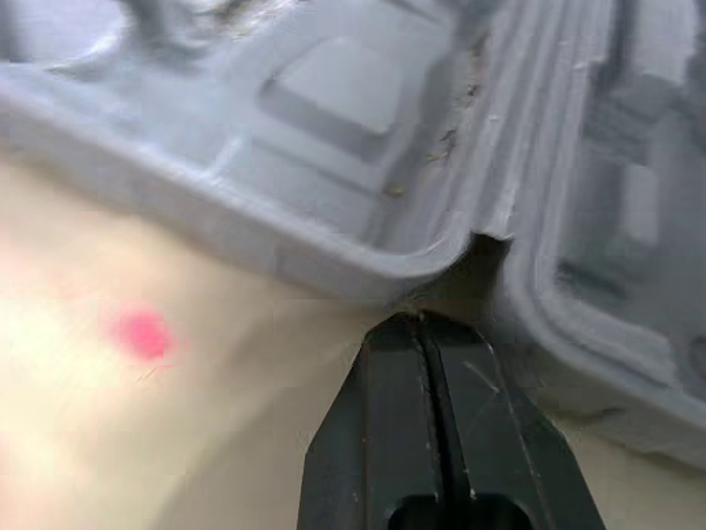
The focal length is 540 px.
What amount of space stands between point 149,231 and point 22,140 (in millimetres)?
27

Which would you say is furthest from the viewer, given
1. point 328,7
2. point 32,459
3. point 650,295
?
point 328,7

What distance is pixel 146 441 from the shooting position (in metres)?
0.085

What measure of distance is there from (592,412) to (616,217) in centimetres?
4.8

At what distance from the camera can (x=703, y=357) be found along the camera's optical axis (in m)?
0.103

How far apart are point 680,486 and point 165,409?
93 mm

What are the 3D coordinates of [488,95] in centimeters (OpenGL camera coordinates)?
(2.8, 3.5, -11.2)

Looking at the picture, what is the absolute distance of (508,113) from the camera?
0.358 feet

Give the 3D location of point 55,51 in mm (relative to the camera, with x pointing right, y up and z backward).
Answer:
(-56, 40, -103)

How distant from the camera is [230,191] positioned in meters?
0.087

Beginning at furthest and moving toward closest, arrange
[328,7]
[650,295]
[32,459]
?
[328,7] > [650,295] > [32,459]

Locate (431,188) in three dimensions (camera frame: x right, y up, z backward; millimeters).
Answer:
(15, 15, -105)

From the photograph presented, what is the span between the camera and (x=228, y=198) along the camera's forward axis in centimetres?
8.6

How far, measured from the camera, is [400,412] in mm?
64

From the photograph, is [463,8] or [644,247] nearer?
[644,247]

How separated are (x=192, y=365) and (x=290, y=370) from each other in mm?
16

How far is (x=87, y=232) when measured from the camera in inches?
3.90

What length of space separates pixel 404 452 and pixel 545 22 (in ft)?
0.379

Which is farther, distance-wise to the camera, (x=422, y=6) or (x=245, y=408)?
(x=422, y=6)

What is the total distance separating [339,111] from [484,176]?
0.037 meters

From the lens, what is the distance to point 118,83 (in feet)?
0.345

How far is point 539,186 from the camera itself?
9.7cm
